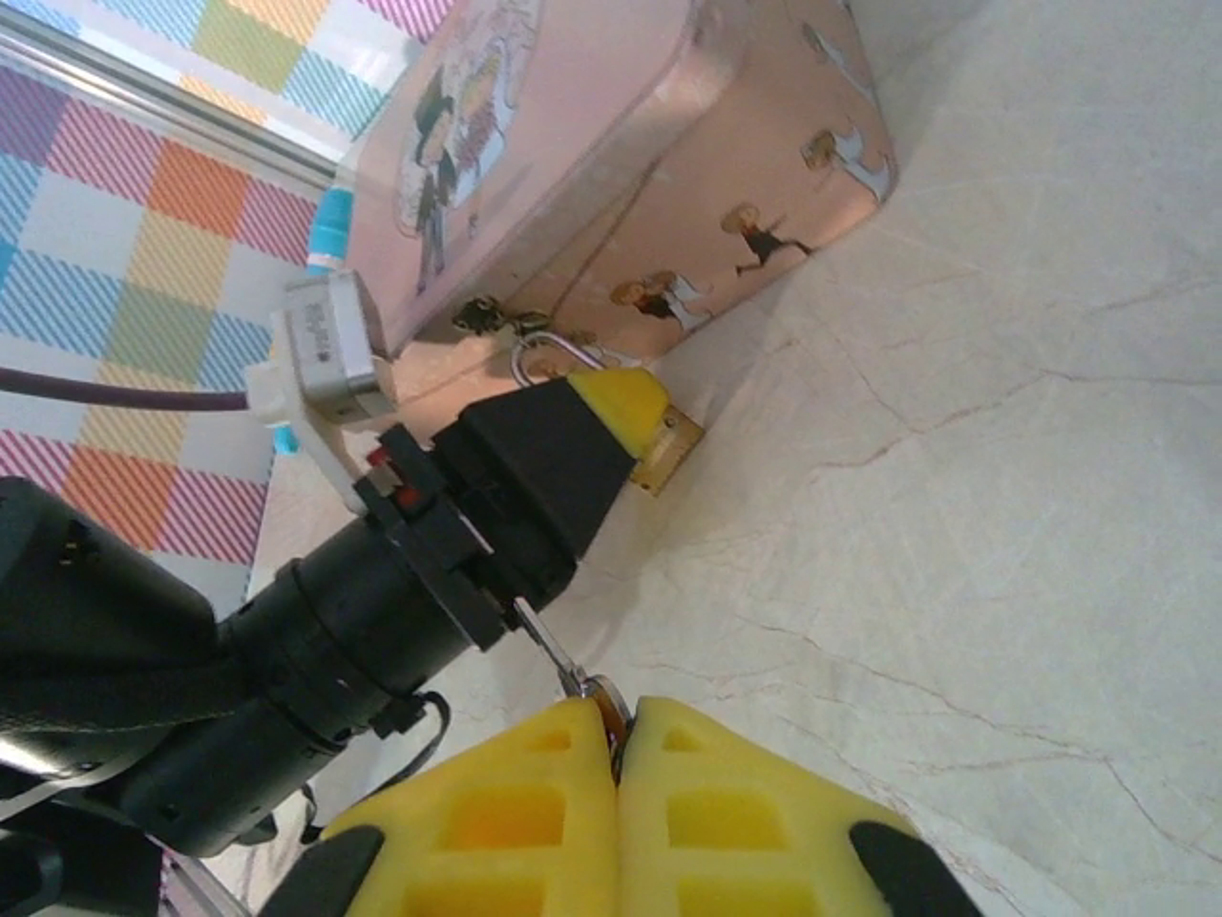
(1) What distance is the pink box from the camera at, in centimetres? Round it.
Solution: 21 centimetres
